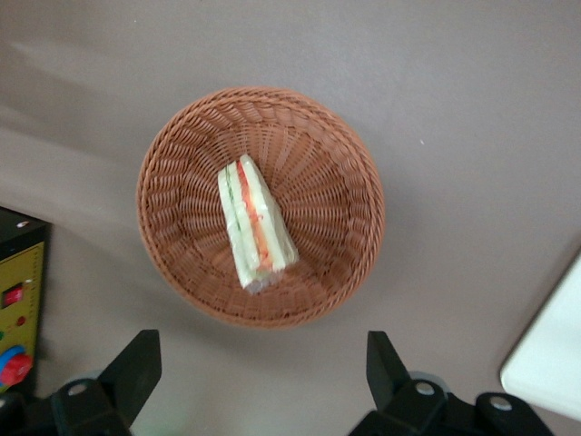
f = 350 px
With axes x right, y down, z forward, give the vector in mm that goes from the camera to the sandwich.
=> [-38, 5, 370]
